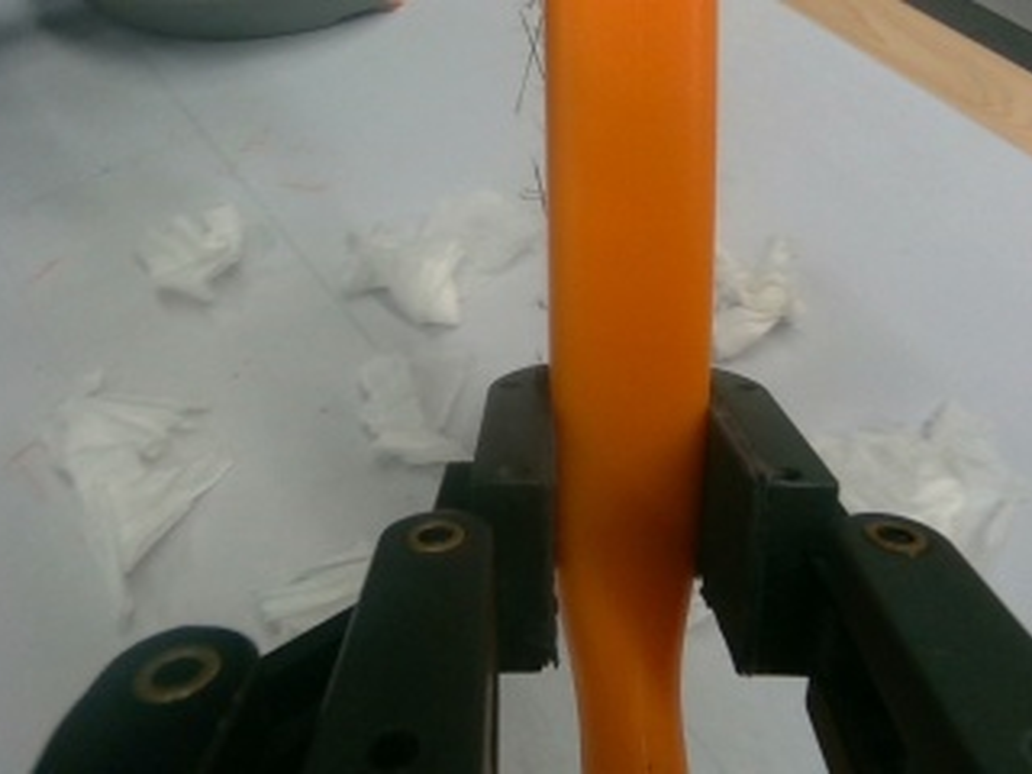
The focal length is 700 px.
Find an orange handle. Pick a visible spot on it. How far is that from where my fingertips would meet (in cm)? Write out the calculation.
Where the fingertips would meet: at (615, 427), depth ≈ 11.2 cm
Orange handle: at (630, 243), depth ≈ 8.8 cm
Forward = object depth − fingertip depth = 8.8 − 11.2 = -2.4 cm
Right of the fingertips ≈ 0.0 cm
Down from the fingertips ≈ -2.4 cm
Total distance = √(forward² + right² + down²) = √((-2.4)² + 0.0² + (-2.4)²) = 3.4 cm
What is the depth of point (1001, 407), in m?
0.251
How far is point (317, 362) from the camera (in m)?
0.250
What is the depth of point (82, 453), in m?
0.221
